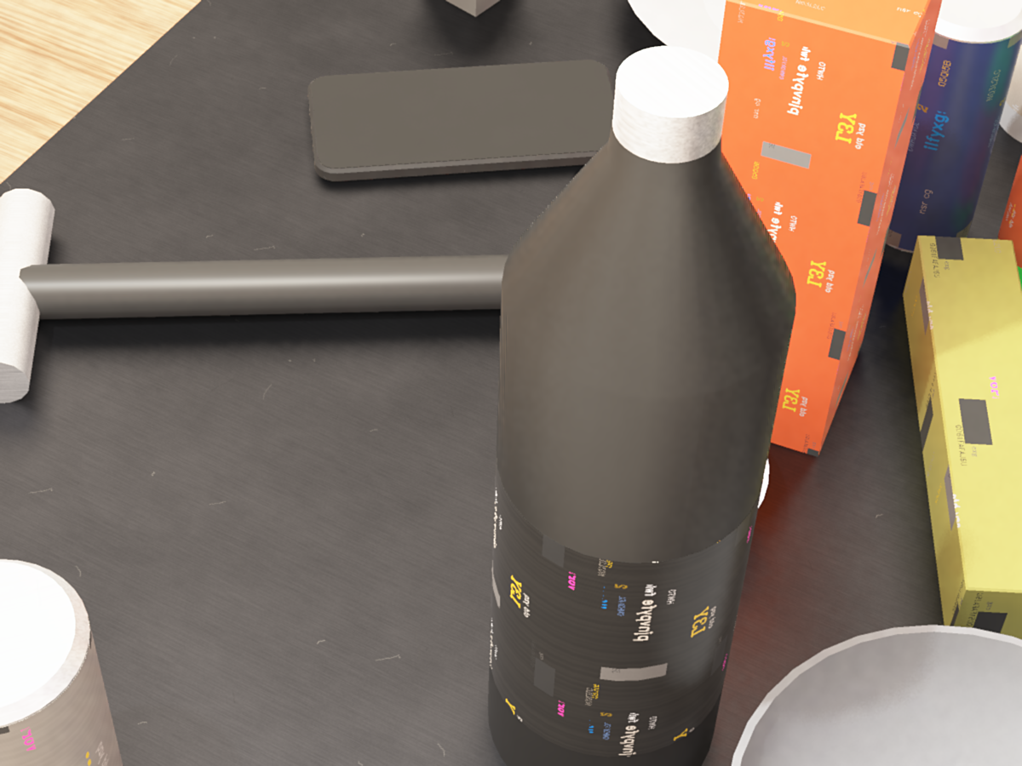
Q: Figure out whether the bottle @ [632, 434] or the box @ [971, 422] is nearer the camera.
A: The bottle.
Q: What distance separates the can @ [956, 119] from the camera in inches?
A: 33.8 inches.
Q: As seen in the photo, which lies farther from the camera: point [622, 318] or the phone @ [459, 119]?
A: The phone @ [459, 119].
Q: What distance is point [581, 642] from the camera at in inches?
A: 25.2 inches.
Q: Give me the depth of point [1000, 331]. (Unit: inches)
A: 33.0 inches.
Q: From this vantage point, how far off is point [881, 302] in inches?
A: 35.6 inches.
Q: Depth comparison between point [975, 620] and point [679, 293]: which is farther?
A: Point [975, 620].
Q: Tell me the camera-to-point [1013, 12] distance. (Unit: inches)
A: 32.9 inches.
